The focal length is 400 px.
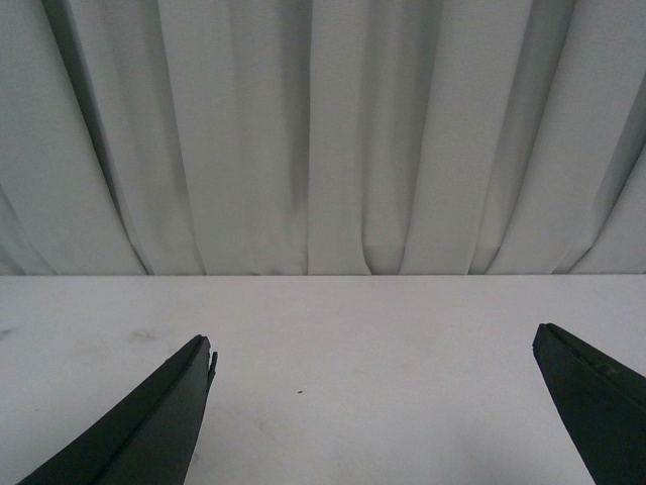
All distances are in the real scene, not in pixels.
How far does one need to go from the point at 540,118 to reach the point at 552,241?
0.173 meters

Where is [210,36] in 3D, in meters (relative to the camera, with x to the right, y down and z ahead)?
(-0.106, -0.198, 0.375)

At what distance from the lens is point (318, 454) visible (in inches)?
13.70

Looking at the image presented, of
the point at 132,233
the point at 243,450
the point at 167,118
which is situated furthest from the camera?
the point at 132,233

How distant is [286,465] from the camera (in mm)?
339

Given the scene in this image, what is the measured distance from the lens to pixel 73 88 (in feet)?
1.404

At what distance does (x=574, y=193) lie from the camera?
1.562ft

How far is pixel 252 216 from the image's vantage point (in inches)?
19.70

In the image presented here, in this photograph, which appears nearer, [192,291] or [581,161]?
[581,161]

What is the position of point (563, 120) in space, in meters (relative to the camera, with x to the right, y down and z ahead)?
(0.255, -0.135, 0.423)

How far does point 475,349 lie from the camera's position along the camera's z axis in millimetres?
461

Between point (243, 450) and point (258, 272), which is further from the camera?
point (258, 272)

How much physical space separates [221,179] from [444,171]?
255 mm

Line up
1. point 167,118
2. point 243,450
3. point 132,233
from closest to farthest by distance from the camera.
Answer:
point 243,450
point 167,118
point 132,233

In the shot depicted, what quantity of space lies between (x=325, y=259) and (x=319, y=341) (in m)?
0.121

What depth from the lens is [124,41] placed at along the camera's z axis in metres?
0.387

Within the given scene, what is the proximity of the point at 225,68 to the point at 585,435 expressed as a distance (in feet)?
1.329

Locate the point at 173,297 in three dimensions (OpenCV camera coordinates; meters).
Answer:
(-0.202, 0.068, 0.540)

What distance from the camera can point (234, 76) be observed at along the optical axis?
15.66 inches

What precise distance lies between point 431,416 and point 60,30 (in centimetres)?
52.8

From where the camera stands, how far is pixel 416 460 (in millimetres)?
343

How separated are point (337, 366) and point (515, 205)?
296 millimetres

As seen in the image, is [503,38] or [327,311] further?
[327,311]
